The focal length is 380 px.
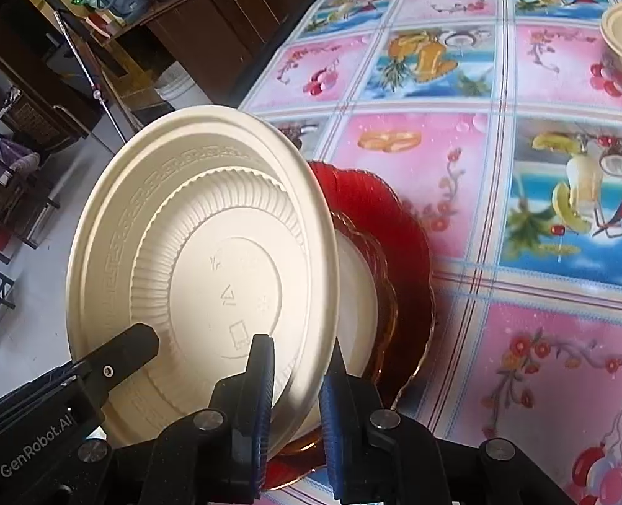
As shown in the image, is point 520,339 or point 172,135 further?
point 520,339

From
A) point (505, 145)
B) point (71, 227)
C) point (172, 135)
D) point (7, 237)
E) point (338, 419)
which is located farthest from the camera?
point (7, 237)

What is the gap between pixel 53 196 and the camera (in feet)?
9.153

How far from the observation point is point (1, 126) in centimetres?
339.3

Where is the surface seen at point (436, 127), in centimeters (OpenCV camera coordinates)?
(10.0, -9.7, 27.8)

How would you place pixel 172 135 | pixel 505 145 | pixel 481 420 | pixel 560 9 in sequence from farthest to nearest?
pixel 560 9 > pixel 505 145 > pixel 481 420 > pixel 172 135

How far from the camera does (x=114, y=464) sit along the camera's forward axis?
0.064m

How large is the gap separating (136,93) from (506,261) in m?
2.368

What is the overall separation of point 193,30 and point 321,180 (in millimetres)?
1522

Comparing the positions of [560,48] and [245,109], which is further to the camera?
[245,109]

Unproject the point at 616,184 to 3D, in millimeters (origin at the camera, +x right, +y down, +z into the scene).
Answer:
(201, -43, 188)

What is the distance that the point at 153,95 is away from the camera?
1983mm

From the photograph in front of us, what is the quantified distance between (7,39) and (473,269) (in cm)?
400.0

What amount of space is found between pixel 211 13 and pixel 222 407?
61.95 inches

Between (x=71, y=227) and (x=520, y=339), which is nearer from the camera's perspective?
(x=520, y=339)

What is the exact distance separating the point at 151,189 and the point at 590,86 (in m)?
0.331

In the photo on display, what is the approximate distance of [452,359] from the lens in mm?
193

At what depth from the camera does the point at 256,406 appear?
86 mm

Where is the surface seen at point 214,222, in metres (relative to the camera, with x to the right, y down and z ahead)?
(-0.044, -0.014, 0.170)

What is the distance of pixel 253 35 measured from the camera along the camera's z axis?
4.529 ft

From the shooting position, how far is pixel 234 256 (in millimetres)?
165

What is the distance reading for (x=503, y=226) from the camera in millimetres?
216

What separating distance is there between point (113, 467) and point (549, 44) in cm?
41.3
